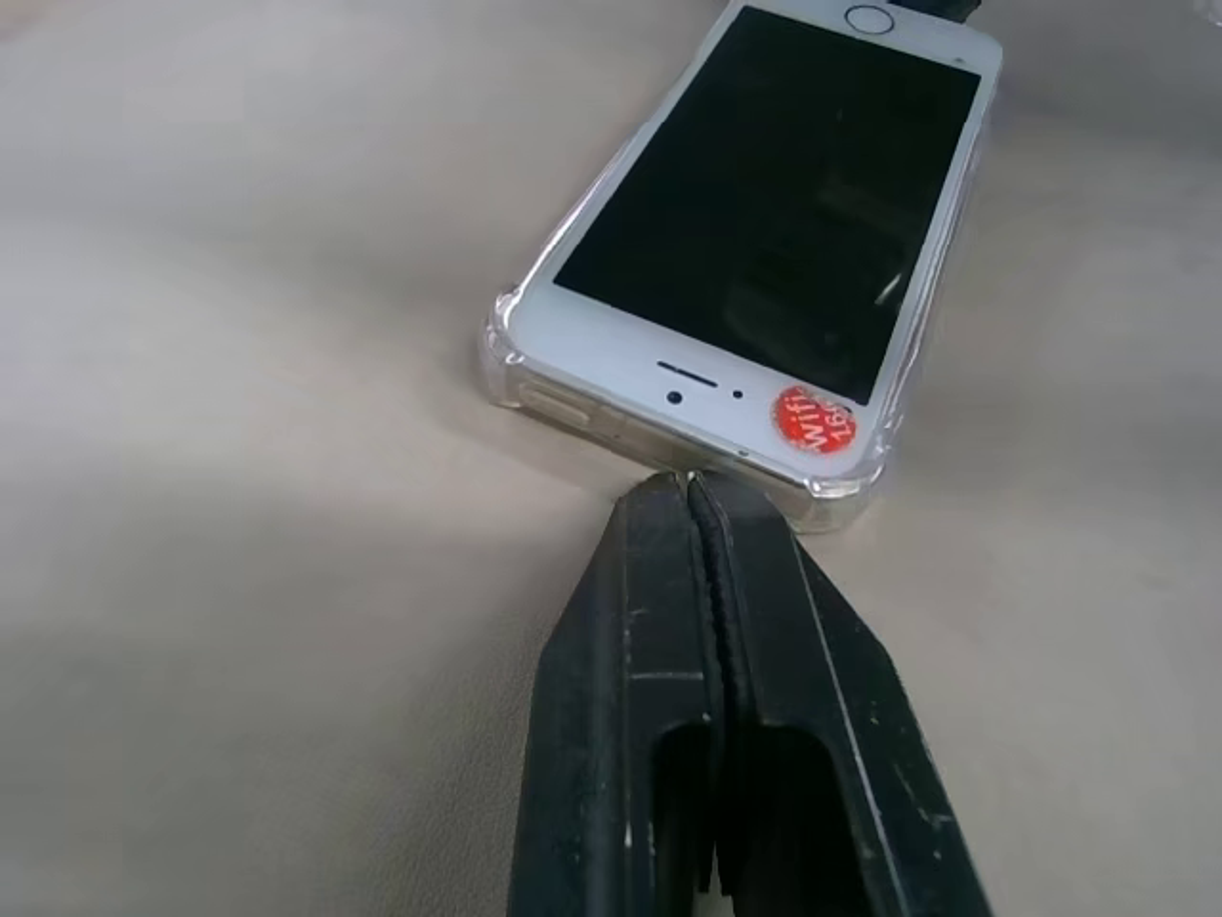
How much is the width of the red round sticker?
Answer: approximately 12 millimetres
